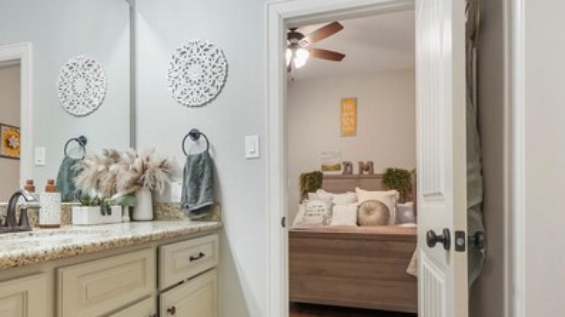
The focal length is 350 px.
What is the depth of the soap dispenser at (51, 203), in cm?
144.5
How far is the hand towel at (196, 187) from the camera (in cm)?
180.8
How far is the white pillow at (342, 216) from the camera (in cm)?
378.3
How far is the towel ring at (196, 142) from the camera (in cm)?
186.8
